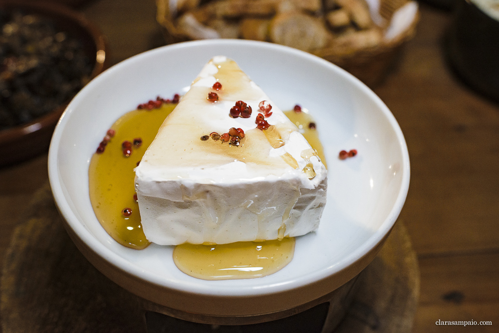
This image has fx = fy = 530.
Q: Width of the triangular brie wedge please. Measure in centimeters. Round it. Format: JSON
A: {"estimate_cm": 10}
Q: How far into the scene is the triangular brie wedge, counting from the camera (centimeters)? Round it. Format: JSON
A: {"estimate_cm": 27}
